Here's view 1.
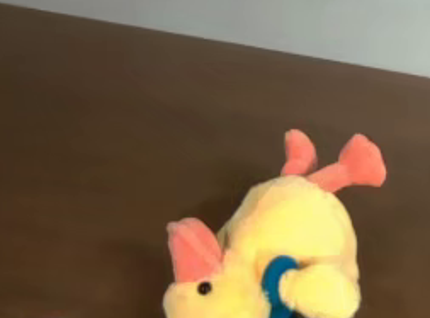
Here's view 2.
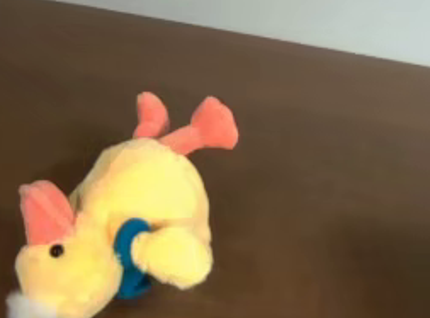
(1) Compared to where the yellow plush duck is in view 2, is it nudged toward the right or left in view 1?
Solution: right
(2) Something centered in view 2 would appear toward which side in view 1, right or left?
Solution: right
